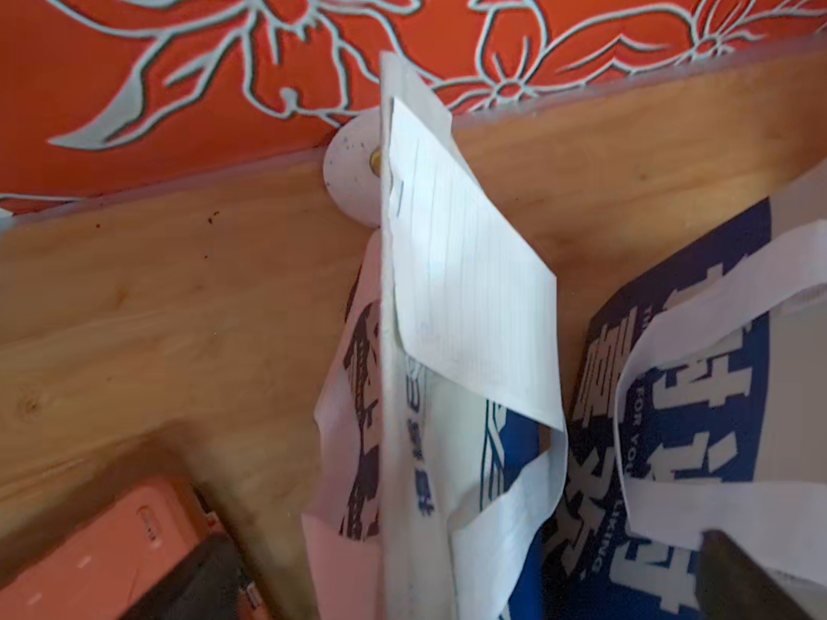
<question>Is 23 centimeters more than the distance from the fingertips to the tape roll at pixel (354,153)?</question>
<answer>no</answer>
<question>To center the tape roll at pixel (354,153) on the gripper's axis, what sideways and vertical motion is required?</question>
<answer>10.2 centimeters left, then 3.8 centimeters down</answer>
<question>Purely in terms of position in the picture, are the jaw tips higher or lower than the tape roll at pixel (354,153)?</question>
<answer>lower</answer>
